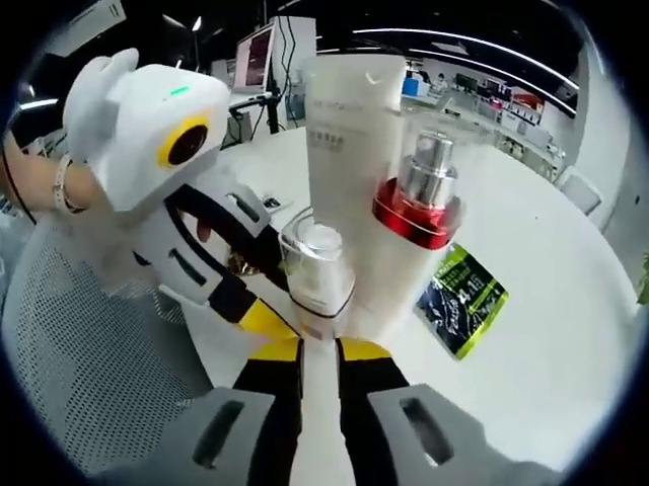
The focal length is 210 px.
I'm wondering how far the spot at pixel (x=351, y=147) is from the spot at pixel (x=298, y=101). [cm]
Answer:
398.6 centimeters
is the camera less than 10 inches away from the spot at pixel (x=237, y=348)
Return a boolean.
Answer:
True
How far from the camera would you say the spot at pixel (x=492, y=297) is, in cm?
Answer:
17.5 centimeters
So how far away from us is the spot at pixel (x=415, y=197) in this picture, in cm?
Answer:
7.6 centimeters
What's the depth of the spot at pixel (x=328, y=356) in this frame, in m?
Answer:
0.154 meters
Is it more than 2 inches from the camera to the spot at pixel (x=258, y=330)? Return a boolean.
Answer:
True
